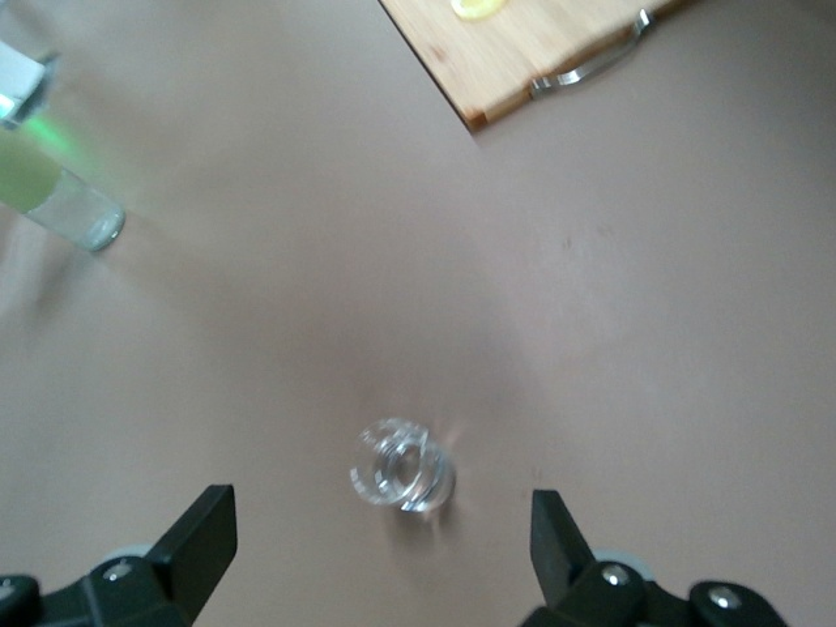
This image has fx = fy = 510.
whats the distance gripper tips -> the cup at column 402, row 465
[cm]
18.7 cm

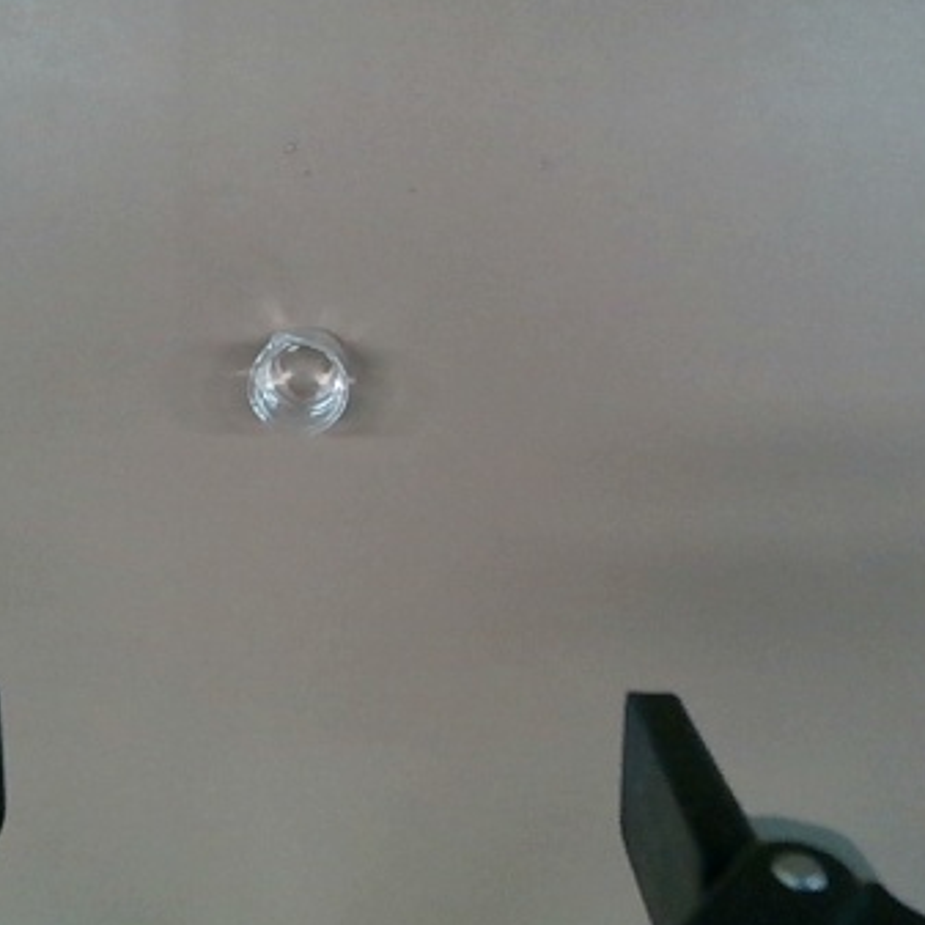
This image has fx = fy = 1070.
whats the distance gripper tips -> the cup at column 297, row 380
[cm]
41.0 cm

